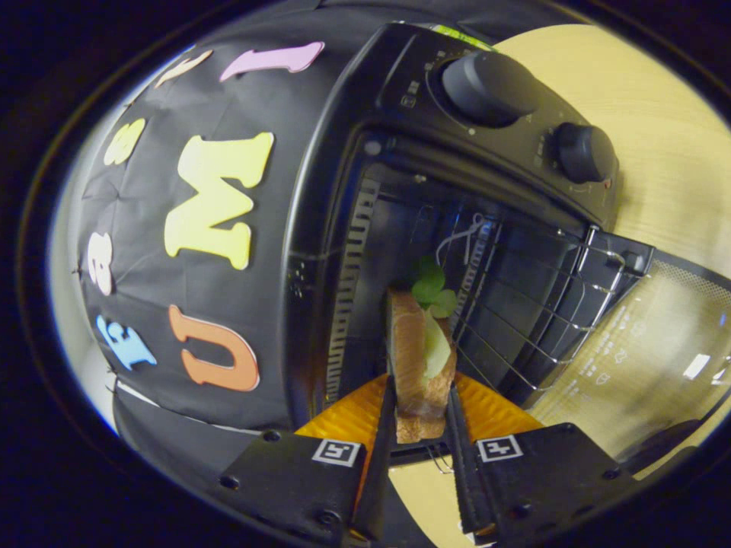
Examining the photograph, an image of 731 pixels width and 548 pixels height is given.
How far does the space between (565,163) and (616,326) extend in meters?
0.121

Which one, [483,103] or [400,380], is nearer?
[483,103]

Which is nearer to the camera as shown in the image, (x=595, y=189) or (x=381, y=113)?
(x=381, y=113)

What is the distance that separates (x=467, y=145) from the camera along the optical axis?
0.232 ft

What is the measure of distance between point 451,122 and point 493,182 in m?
0.036

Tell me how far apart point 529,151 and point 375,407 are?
5.93 inches

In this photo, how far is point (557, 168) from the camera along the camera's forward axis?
0.078 m

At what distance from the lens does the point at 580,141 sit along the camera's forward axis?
0.059m

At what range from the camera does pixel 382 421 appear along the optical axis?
0.088m

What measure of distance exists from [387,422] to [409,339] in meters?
0.049

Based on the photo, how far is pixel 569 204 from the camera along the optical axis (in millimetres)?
88

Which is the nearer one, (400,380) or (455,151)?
(455,151)

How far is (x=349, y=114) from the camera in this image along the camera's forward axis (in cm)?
6.5

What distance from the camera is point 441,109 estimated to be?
0.064m

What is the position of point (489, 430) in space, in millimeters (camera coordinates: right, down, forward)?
(44, 71, 67)

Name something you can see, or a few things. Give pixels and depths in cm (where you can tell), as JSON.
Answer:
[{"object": "black toaster oven", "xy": [410, 99], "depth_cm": 6.2}, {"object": "wire rack", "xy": [532, 304]}, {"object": "sandwich", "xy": [417, 358], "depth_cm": 11.3}, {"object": "pale wooden table", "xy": [684, 137]}]

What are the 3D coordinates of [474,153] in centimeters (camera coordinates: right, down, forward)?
(3.7, -5.2, 7.3)

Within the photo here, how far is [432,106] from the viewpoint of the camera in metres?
0.063
